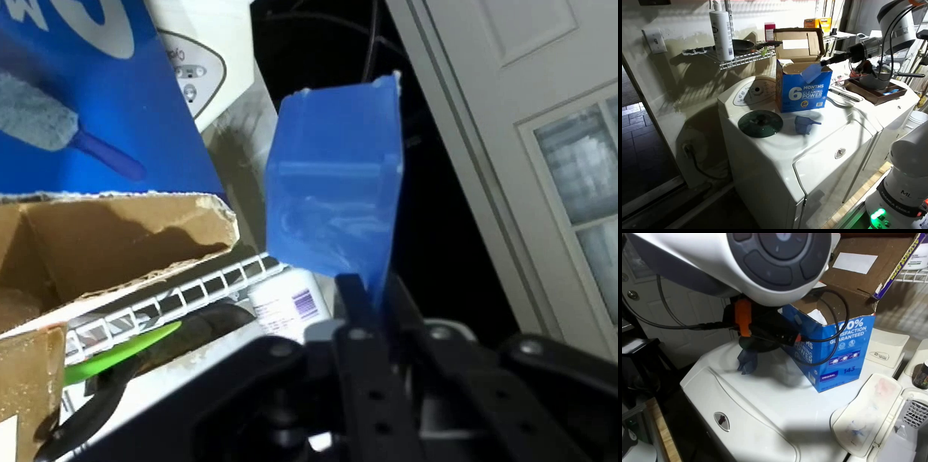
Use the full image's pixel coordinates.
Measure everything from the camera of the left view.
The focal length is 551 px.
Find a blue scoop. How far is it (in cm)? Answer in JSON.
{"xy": [337, 171], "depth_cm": 15.7}
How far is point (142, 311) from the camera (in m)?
0.474
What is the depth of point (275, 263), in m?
0.594
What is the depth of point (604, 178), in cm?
160.4
